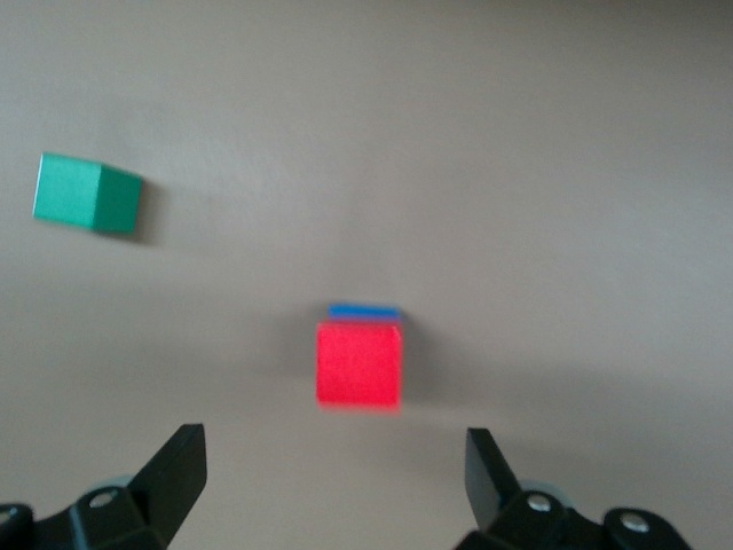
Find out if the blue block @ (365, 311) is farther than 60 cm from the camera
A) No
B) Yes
A) No
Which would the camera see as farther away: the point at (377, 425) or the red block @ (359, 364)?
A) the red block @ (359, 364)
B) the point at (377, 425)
B) the point at (377, 425)
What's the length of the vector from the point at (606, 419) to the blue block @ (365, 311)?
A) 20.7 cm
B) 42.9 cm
A) 20.7 cm
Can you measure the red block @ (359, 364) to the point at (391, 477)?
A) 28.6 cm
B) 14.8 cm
B) 14.8 cm
